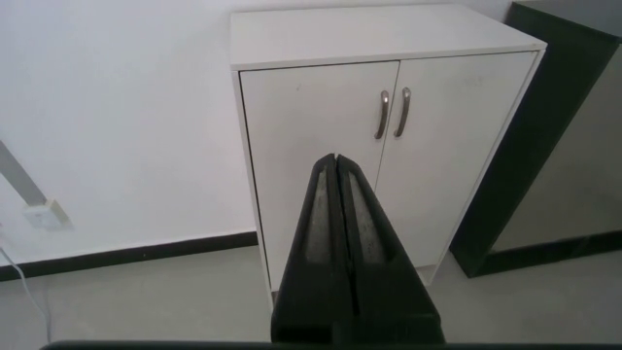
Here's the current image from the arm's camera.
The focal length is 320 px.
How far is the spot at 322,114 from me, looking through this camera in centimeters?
54.1 cm.

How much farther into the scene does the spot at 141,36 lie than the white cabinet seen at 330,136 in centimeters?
11.2 cm.

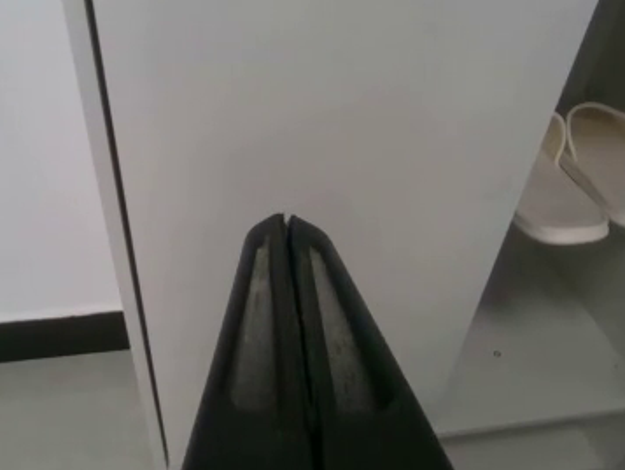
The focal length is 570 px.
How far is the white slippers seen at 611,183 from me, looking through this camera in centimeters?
51.3 cm.

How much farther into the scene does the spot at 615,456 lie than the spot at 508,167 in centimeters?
35.1 cm.

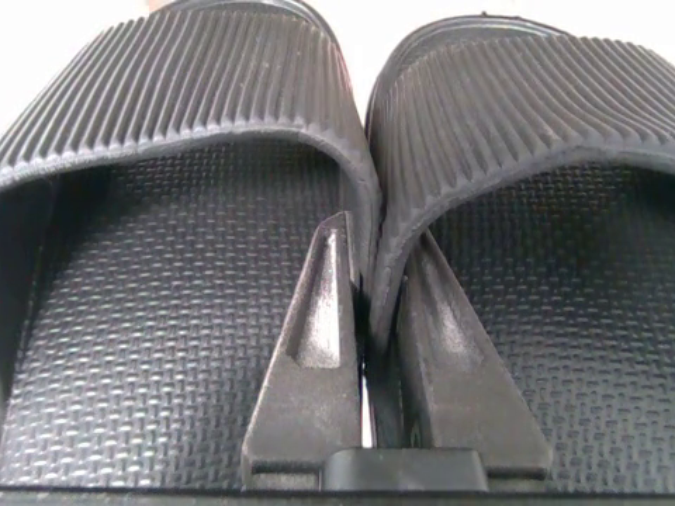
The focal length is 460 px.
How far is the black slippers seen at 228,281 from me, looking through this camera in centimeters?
13.4 cm.

